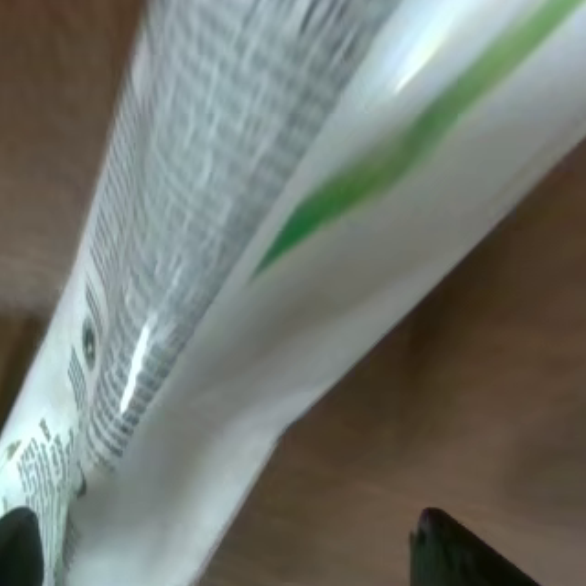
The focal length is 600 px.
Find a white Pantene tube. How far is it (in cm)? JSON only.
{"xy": [343, 125], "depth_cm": 7.6}
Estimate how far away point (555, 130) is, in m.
0.078
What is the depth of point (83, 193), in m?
0.122
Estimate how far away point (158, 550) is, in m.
0.127
